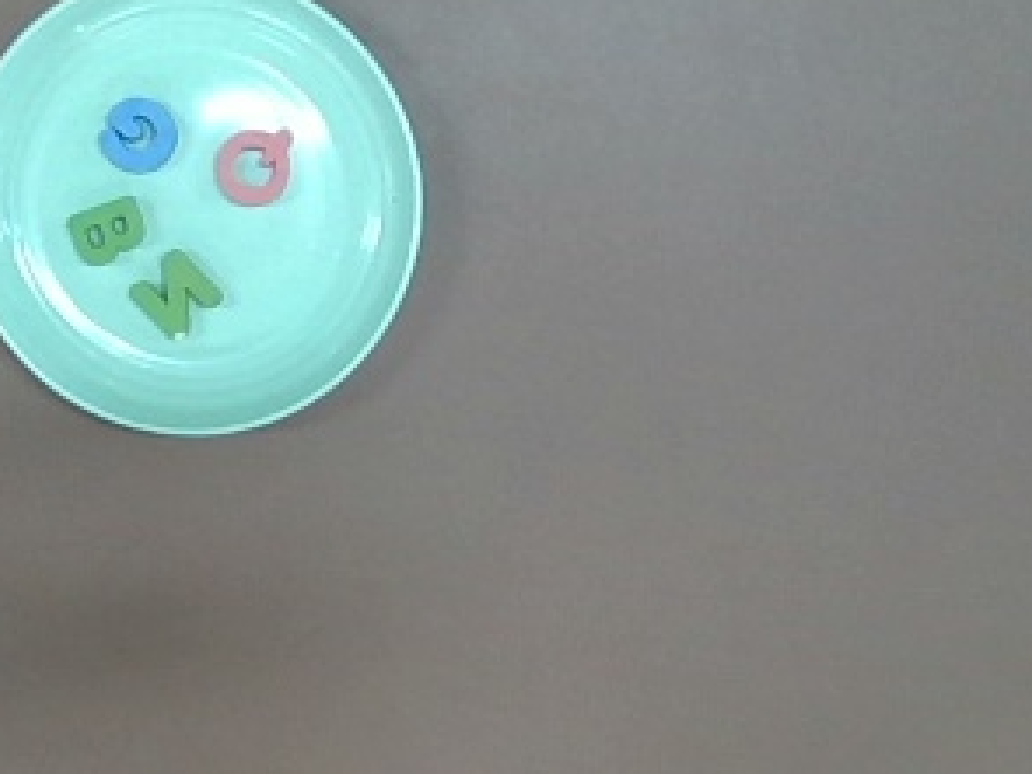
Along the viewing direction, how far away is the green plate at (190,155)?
59.6 centimeters
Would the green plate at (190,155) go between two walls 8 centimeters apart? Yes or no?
No
